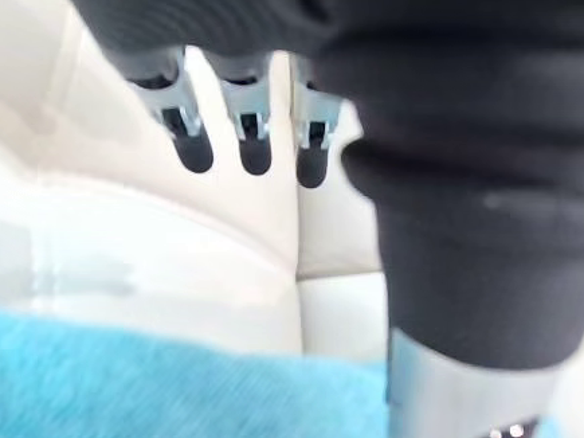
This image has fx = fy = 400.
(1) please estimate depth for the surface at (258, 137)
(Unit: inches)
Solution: 6.3 in
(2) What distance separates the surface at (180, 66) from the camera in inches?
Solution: 4.5 in
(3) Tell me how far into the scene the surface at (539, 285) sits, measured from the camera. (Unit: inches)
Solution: 2.1 in
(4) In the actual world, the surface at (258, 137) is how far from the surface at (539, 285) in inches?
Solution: 4.8 in
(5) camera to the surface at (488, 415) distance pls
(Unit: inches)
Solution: 2.5 in
